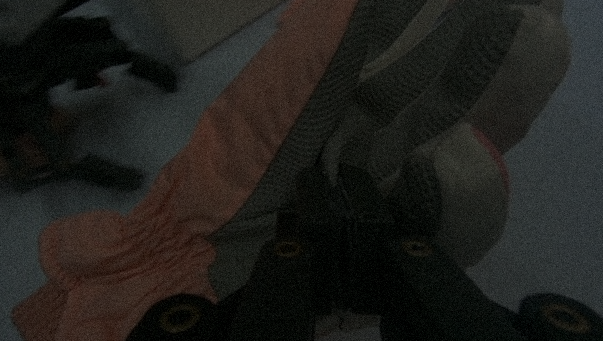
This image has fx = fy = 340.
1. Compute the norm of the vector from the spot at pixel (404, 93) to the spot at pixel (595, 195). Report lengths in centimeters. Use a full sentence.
The actual distance between the spot at pixel (404, 93) and the spot at pixel (595, 195) is close to 14.4 centimeters.
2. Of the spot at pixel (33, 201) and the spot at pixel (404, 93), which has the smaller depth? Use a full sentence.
Weighing the spot at pixel (33, 201) against the spot at pixel (404, 93) for camera distance, the nearer is the spot at pixel (404, 93).
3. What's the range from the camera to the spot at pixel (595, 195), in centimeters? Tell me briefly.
The depth of the spot at pixel (595, 195) is 18.0 centimeters.
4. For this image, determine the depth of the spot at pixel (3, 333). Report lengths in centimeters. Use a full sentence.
In this image, the depth of the spot at pixel (3, 333) is roughly 20.7 centimeters.
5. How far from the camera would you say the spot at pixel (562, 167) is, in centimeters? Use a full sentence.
The spot at pixel (562, 167) is at a depth of 19.1 centimeters.
